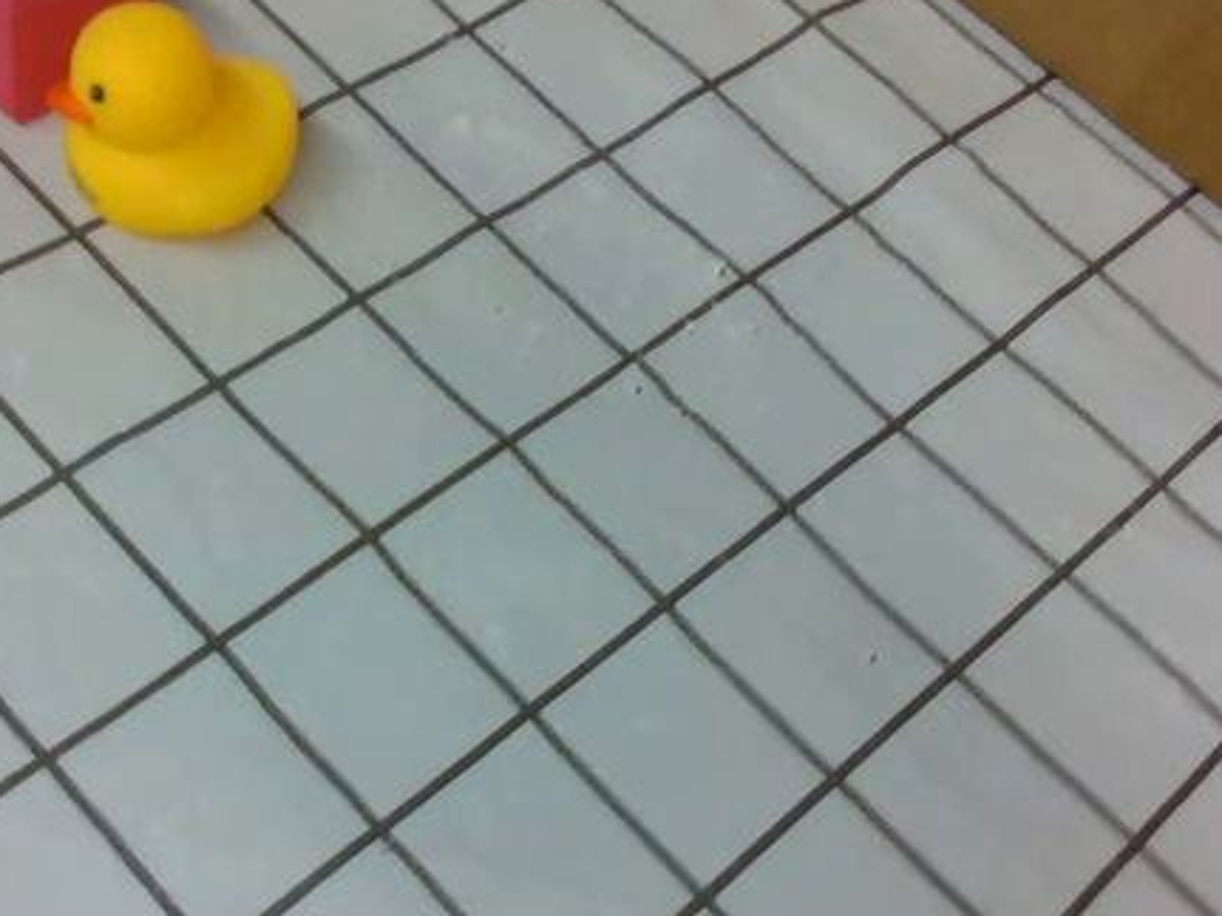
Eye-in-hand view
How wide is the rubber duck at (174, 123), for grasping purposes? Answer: 2 inches, roughly.
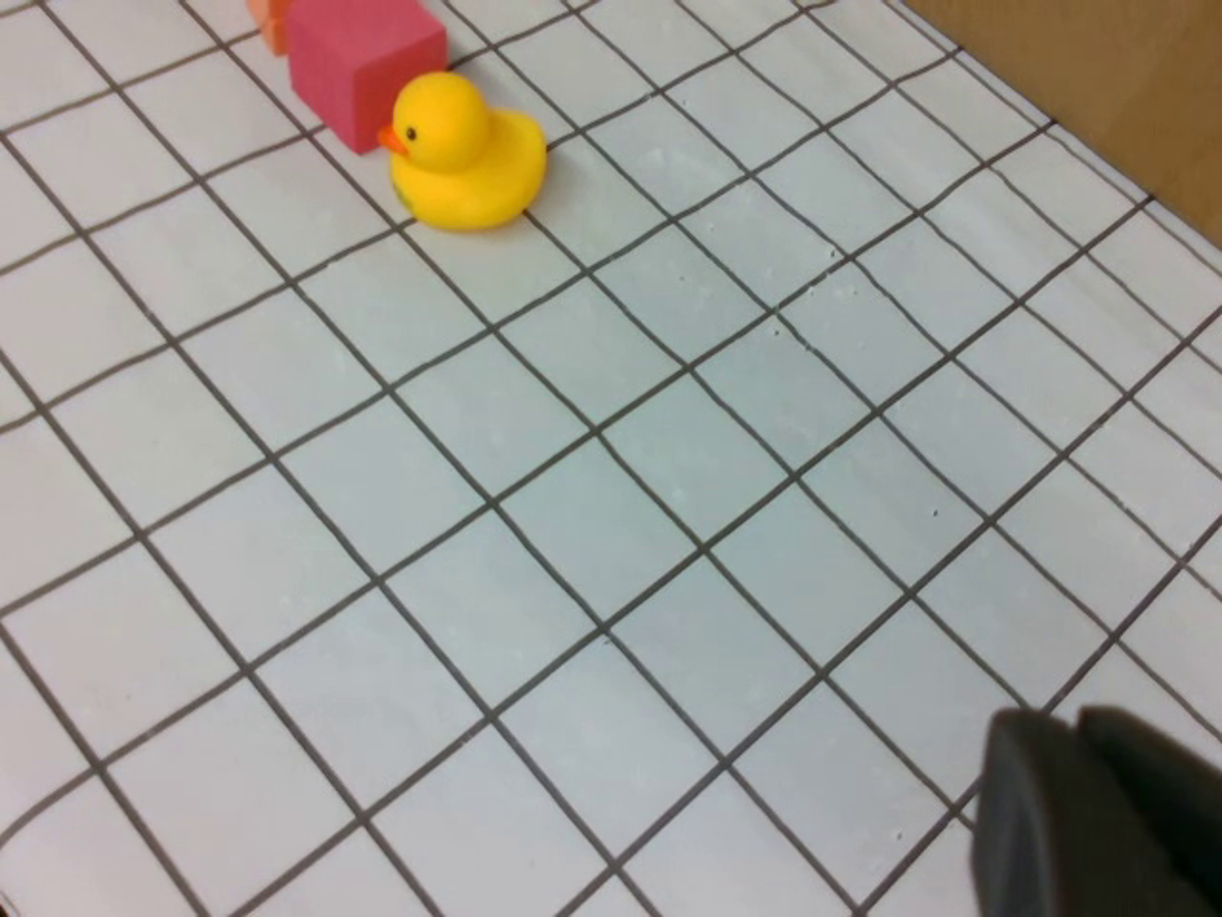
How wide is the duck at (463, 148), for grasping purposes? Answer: 2 inches, roughly.
